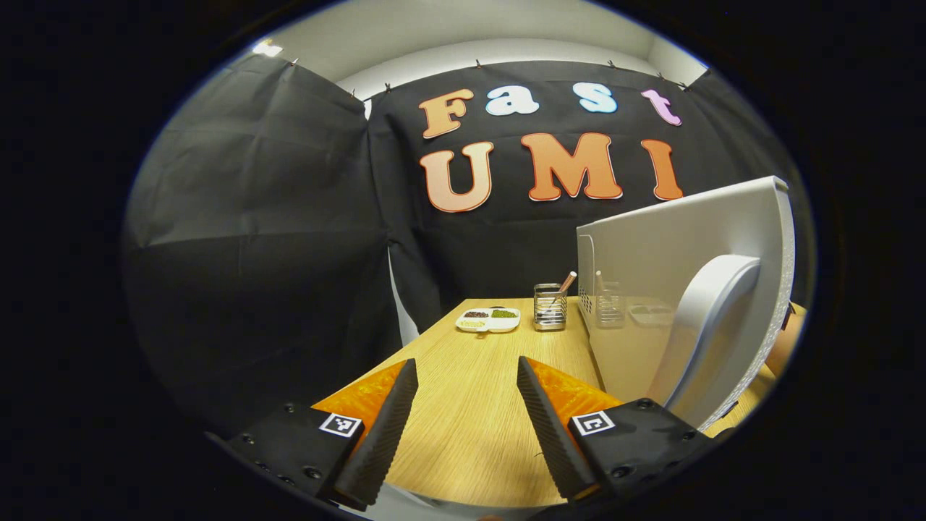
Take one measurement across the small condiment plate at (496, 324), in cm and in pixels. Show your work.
Actual size ≈ 16.4 cm
Opposite edges: (456, 320), (519, 320)
Size in pixels = 519 − 456 = 63 px
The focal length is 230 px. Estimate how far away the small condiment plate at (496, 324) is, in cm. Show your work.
Depth = focal length × actual size ÷ size in pixels = 230 × 16.4 ÷ 63 = 59.9 cm
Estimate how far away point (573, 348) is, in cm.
39.4
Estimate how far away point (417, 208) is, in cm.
98.5
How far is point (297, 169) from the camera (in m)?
0.579
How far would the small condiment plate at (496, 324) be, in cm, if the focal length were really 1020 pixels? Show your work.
Depth = focal length × actual size ÷ size in pixels = 1020 × 16.4 ÷ 63 = 265.5 cm
